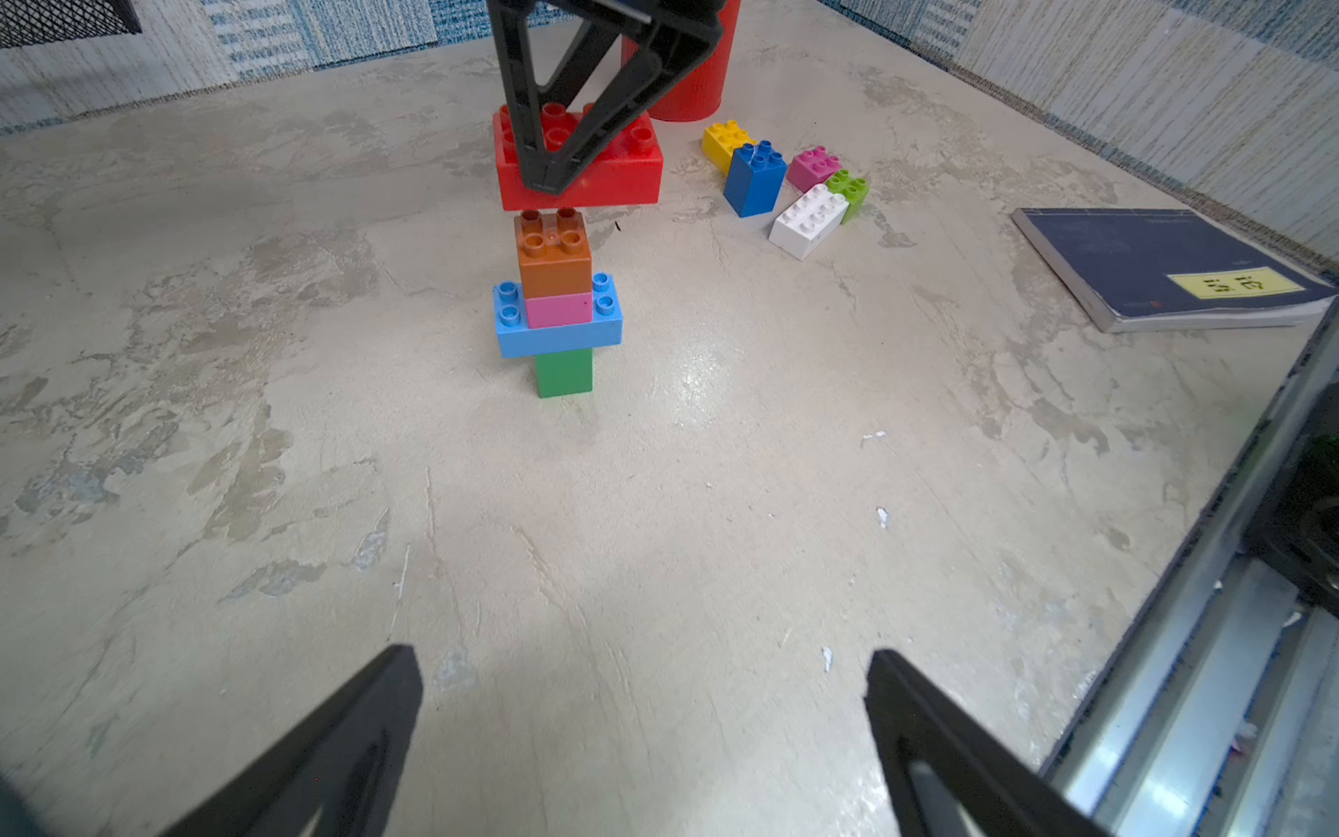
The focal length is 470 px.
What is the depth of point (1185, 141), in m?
0.482
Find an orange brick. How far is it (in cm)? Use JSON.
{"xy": [551, 234], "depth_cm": 20.2}
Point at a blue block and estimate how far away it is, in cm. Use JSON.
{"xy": [755, 178], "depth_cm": 35.9}
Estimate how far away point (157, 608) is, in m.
0.203
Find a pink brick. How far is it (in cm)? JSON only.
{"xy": [565, 309], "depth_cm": 21.6}
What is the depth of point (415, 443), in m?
0.252
